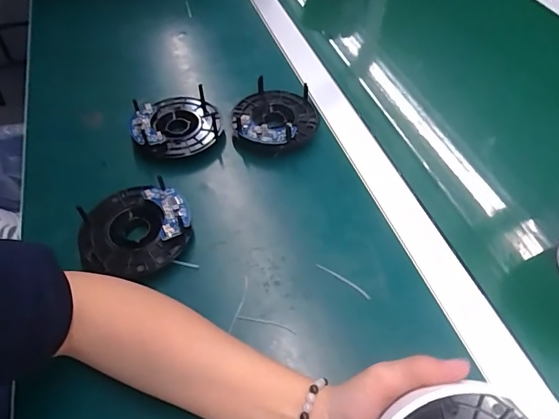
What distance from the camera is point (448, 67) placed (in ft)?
3.106

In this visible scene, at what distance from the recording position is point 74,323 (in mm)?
295

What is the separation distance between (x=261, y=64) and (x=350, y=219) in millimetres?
298

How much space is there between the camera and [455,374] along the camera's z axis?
0.756ft

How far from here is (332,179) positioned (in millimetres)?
447

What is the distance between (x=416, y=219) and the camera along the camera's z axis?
1.511 m

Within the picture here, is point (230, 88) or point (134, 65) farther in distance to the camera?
point (134, 65)

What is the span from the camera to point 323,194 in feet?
1.423

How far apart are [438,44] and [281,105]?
0.580 metres

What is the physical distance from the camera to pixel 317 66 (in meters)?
1.179

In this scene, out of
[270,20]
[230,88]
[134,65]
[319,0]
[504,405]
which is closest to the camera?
[504,405]

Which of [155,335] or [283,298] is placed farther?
[283,298]

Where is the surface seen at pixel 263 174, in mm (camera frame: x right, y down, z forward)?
(-18, -38, 465)

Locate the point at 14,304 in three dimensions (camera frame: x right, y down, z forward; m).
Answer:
(-0.177, 0.063, 0.283)

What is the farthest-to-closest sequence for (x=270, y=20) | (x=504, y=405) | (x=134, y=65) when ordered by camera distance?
(x=270, y=20), (x=134, y=65), (x=504, y=405)

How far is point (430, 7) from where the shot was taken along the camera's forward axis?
2.776 ft

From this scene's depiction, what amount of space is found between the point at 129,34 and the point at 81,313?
575 millimetres

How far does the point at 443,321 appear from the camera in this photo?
33.9 cm

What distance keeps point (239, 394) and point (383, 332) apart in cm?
13.4

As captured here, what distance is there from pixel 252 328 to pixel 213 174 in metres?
0.187

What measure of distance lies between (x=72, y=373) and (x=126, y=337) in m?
0.049

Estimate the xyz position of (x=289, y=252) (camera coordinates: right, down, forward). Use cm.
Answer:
(0.9, 4.1, 39.8)

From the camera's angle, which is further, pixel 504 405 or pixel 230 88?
pixel 230 88
